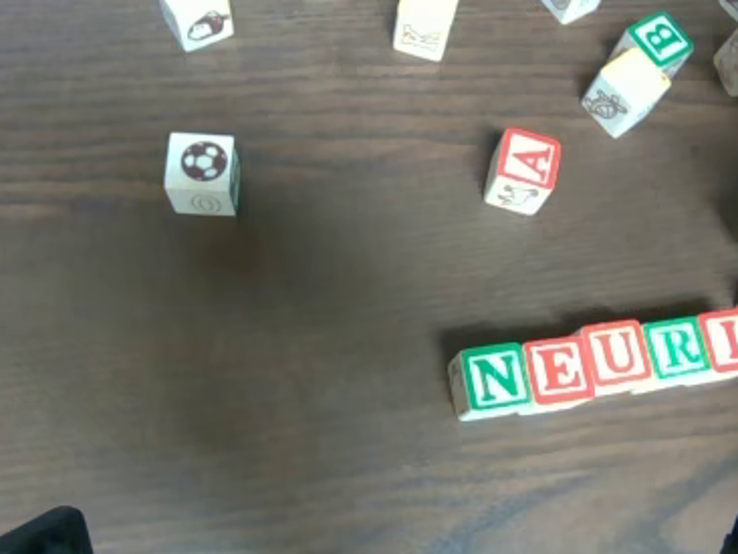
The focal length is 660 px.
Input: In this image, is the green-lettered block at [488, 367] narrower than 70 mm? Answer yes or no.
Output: Yes.
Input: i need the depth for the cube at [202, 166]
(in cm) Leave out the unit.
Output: 30.8
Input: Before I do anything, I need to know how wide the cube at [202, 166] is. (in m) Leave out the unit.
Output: 0.034
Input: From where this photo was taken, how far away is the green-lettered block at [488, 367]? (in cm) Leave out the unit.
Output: 29.7
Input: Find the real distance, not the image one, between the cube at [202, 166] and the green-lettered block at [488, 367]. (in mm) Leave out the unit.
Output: 163
